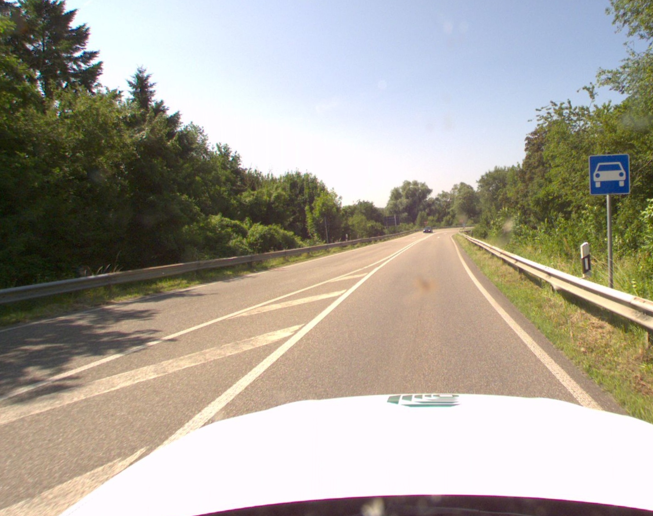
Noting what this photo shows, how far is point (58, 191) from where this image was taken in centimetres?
1823

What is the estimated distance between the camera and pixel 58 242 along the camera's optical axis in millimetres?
16735

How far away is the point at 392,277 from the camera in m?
14.4

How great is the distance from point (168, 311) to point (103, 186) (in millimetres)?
10744

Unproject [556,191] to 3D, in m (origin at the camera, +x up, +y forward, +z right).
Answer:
(4.26, 26.26, 15.07)

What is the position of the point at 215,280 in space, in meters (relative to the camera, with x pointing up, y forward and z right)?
(-0.72, 16.27, -3.55)

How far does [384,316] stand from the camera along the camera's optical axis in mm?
7847

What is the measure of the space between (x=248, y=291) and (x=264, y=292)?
2.36ft

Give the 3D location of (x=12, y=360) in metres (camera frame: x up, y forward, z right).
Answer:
(-1.25, 6.66, -3.83)

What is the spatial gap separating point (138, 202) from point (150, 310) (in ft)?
46.7

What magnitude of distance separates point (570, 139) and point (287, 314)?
2480 centimetres

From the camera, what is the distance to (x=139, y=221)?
23.7m

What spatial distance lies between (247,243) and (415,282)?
22.3 m

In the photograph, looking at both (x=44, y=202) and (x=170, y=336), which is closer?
(x=170, y=336)

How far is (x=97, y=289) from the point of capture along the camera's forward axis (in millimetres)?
12931

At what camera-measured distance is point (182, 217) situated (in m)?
22.8

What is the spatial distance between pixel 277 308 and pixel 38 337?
145 inches

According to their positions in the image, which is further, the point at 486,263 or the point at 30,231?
the point at 486,263

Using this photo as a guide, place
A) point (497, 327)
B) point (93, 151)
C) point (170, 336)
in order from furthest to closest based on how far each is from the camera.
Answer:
1. point (93, 151)
2. point (170, 336)
3. point (497, 327)

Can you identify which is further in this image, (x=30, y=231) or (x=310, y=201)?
(x=310, y=201)

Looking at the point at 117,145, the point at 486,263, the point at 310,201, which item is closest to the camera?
the point at 486,263

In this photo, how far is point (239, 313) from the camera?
353 inches

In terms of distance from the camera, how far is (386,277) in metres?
14.5
